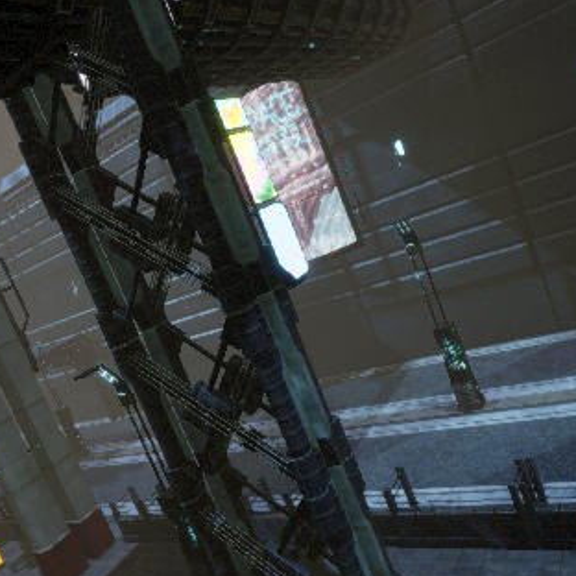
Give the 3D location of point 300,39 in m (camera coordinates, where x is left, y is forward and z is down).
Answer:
(-0.16, 12.97, -5.23)

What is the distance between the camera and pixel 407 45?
19470 mm

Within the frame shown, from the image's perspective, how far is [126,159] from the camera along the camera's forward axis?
2525 centimetres

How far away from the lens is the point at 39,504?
14.7 m

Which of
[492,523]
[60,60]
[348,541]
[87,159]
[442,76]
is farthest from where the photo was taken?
[442,76]

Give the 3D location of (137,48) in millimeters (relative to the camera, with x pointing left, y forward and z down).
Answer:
(2044, 7863, -3174)

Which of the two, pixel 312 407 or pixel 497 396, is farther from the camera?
pixel 497 396

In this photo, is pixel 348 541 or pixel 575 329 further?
pixel 575 329

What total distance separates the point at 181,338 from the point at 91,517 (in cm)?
862

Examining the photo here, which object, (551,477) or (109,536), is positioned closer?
(551,477)

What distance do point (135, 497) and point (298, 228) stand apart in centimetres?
1170

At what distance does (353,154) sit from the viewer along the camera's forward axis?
21.2 meters

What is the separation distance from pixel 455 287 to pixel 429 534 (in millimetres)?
10863

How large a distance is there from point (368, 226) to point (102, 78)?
14.3 metres

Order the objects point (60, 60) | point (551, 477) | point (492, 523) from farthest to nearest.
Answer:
point (551, 477) > point (492, 523) > point (60, 60)

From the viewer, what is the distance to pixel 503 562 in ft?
34.9

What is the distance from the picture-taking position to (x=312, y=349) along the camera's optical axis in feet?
79.8

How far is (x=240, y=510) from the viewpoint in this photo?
36.1ft

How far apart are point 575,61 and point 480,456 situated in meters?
11.2

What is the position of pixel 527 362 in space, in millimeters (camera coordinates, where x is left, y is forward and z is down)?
(-6982, 18615, 2290)

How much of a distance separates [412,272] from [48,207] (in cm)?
1481

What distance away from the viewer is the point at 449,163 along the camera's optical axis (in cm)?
1999

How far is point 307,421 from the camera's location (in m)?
8.90
